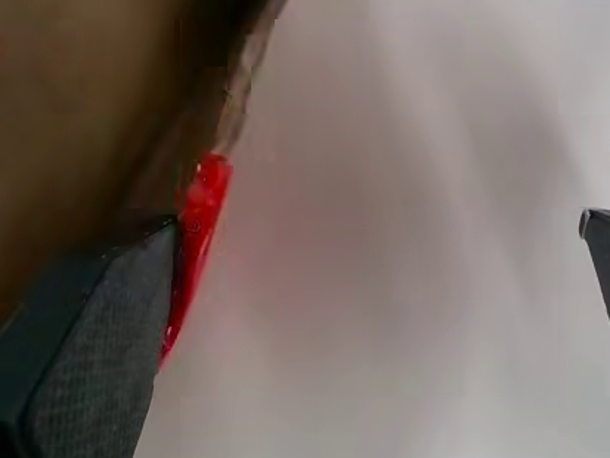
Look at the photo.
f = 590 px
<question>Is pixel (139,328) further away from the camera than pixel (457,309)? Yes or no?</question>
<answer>no</answer>
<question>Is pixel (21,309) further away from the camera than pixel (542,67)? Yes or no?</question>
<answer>no</answer>
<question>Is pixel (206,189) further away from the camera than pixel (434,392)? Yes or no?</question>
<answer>no</answer>
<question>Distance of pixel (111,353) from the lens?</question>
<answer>73 millimeters</answer>
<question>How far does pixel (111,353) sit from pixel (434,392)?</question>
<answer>74 millimeters</answer>
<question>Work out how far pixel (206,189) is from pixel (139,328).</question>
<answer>24 millimeters</answer>
